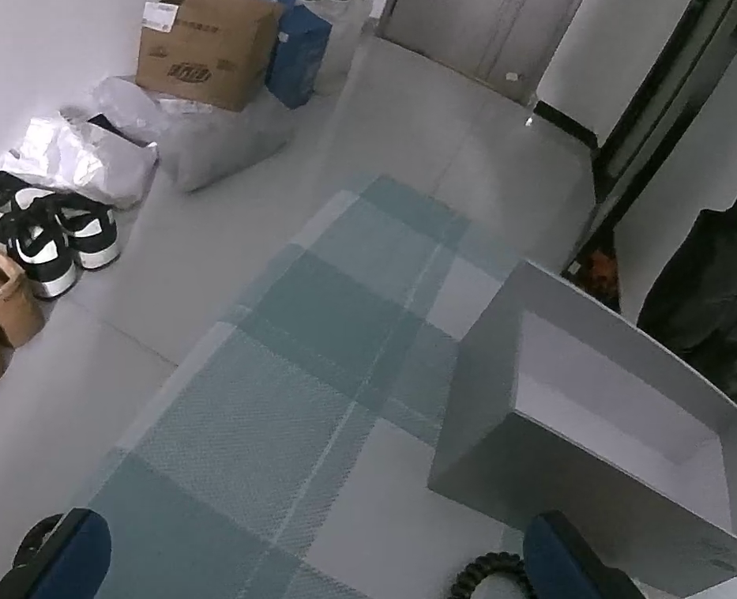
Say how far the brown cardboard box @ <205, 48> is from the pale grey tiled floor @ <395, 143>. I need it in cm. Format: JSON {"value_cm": 66.3}
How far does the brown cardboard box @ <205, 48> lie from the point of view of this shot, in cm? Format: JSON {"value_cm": 87.0}
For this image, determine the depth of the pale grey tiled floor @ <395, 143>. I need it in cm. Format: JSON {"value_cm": 139.7}
